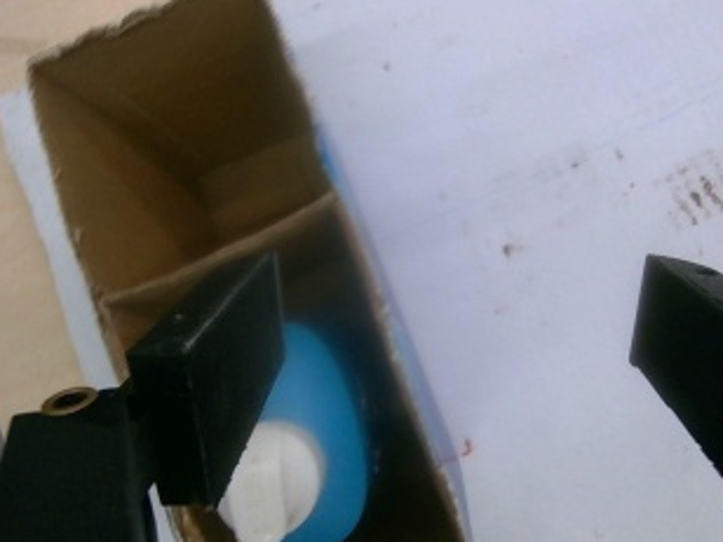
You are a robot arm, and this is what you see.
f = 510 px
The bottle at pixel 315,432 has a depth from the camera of 17 cm.
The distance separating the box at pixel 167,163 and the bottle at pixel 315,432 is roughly 21 cm.
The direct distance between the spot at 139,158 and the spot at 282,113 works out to 9 cm.
